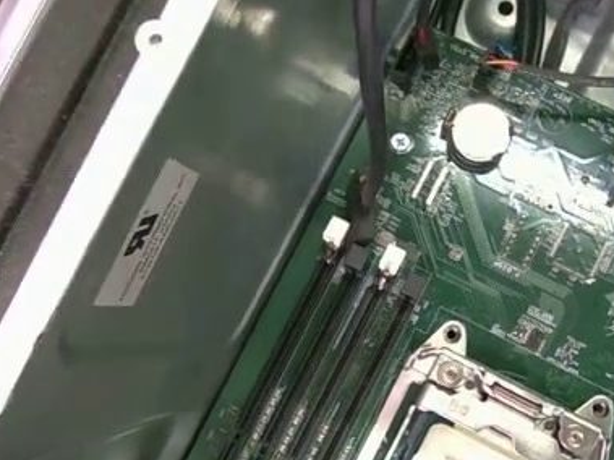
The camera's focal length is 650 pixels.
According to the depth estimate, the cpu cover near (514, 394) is 21 cm from the camera.
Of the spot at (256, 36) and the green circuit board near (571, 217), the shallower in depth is the spot at (256, 36).
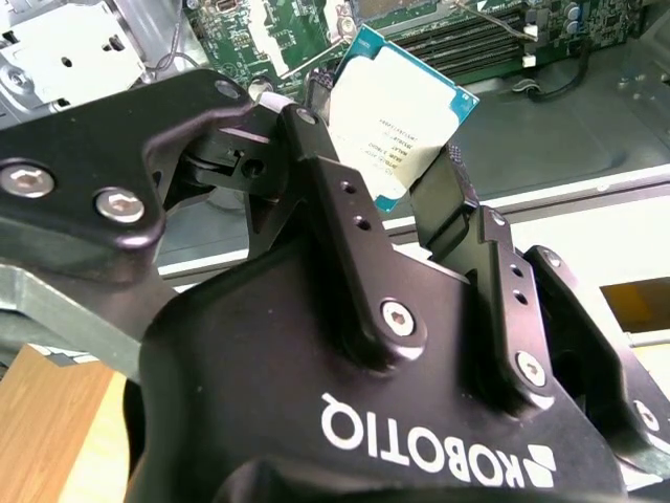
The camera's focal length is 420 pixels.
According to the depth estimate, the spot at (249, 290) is 6 cm from the camera.
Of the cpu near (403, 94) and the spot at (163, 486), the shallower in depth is the spot at (163, 486).
